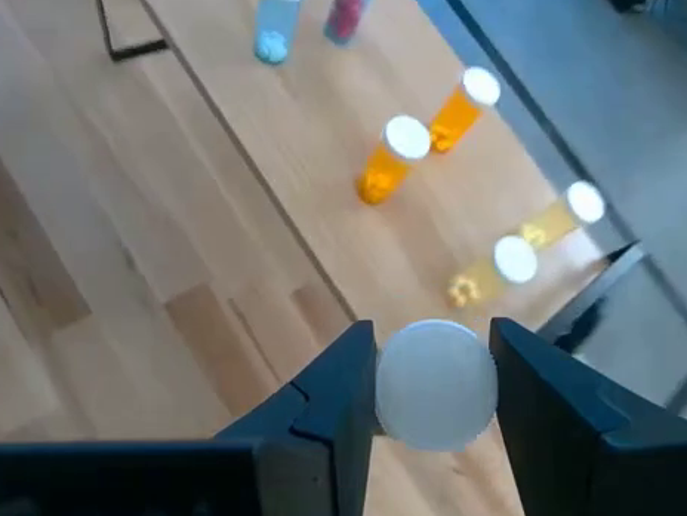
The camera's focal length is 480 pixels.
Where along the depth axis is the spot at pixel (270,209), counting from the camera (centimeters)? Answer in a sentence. From where the picture was taken, the spot at pixel (270,209) is about 44.7cm away.
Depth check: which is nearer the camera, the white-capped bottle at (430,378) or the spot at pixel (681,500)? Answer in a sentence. Weighing the white-capped bottle at (430,378) against the spot at pixel (681,500) for camera distance, the nearer is the spot at pixel (681,500).
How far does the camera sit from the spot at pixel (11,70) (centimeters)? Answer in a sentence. Along the camera's viewing axis, the spot at pixel (11,70) is 42.5cm out.
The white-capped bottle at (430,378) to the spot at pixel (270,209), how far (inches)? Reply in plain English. Straight-line distance, the white-capped bottle at (430,378) to the spot at pixel (270,209): 14.5in.
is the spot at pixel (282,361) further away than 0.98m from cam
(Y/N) N
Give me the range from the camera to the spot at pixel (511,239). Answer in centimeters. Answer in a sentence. From the viewpoint of this photo, the spot at pixel (511,239) is 25.2cm away.
